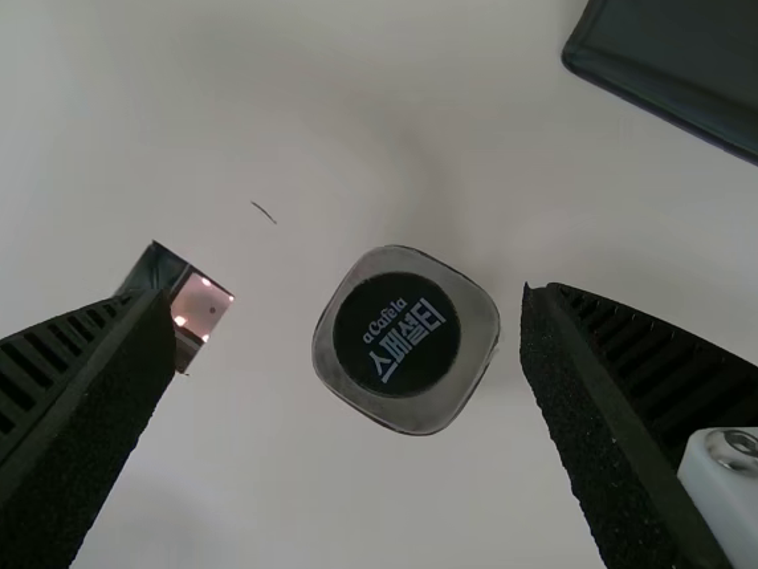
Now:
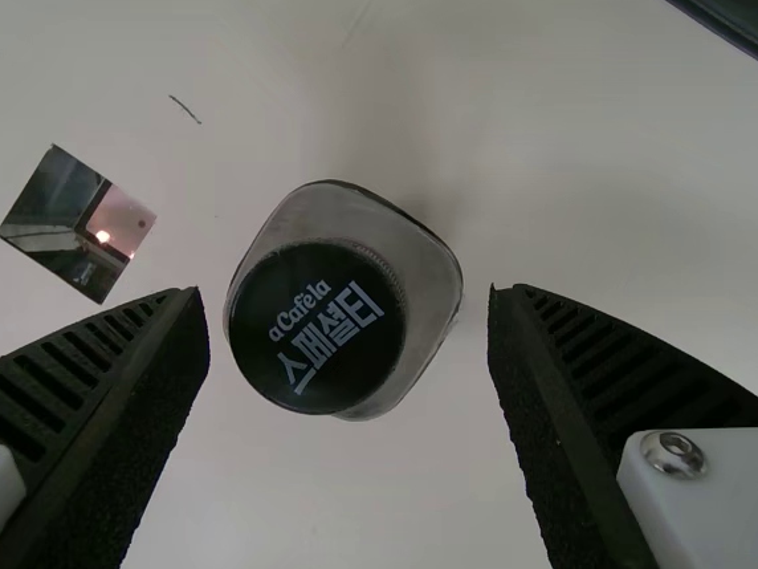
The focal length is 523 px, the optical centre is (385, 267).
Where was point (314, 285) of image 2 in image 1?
[395, 302]
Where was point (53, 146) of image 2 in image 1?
[153, 242]
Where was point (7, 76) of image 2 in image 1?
[120, 190]
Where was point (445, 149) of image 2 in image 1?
[476, 235]
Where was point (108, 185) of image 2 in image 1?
[190, 272]
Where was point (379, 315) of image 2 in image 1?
[442, 321]
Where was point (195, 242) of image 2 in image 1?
[264, 319]
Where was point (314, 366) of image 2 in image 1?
[396, 361]
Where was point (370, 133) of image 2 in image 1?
[412, 224]
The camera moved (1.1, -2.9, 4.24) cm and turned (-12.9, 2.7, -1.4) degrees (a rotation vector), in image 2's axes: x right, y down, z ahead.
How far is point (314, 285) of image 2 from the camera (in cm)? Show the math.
Same point in image 1: (395, 302)
Lens distortion: small
Corrected for the turn = (395, 302) rotated by (12.9, -2.7, 1.4) degrees = (371, 183)
Parallax in y = 183 − 285 = -102 px
Pixels from centre = 183 − 267 = -84 px
Depth = (focal length × move down − pixels from centre × move ahead) ÷ parallax = (523 × (-2.9) − (-84) × 4.24) ÷ (-102) = (-1516.7 − (-356.16)) ÷ (-102) = -1160.54 ÷ (-102) = 11.4 cm
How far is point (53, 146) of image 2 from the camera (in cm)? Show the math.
Same point in image 1: (153, 242)
Lens distortion: small
Corrected for the turn = (153, 242) rotated by (12.9, -2.7, 1.4) degrees = (115, 112)
Parallax in x = 115 − 53 = 62 px
Pixels from centre = 115 − 385 = -270 px
Depth = (focal length × move right − pixels from centre × move ahead) ÷ parallax = (523 × 1.1 − (-270) × 4.24) ÷ 62 = (575.3 − (-1144.8)) ÷ 62 = 1720.1 ÷ 62 = 27.7 cm
